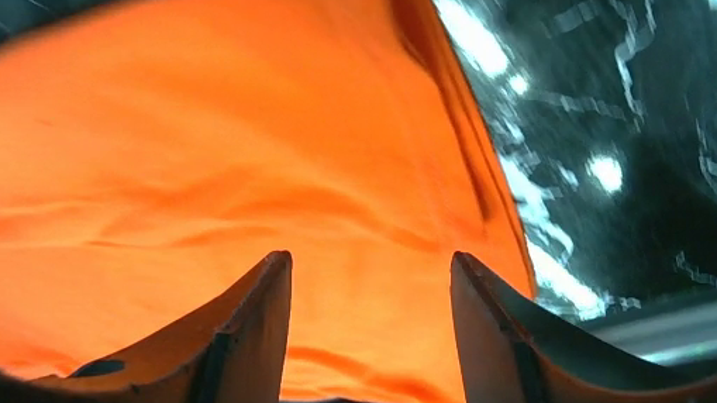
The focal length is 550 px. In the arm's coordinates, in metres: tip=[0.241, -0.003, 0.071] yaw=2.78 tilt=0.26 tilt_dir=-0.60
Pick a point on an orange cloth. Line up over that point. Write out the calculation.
Orange cloth: pixel (124, 157)
Spot straight below the gripper: (412, 127)
Gap right in the picture ≈ -0.129 m
Gap up in the picture ≈ -0.044 m
Picture right, in the arm's axes = (cos(yaw), sin(yaw)) = (cos(2.78), sin(2.78)) = (-0.935, 0.354)
Picture up, in the arm's axes = (-sin(yaw), cos(yaw)) = (-0.354, -0.935)
Move = gap right × picture right + gap up × picture up = -0.129 × (-0.935, 0.354) + (-0.044) × (-0.354, -0.935) = (0.136, -0.005) m
New position = tip + move = (0.241, -0.003) + (0.136, -0.005) = (0.377, -0.008) m
Distance to move = √(0.136² + (-0.005)²) = 0.136 m
Lined up before the move (within 0.02 m)? 0.136 ≥ 0.02, so no
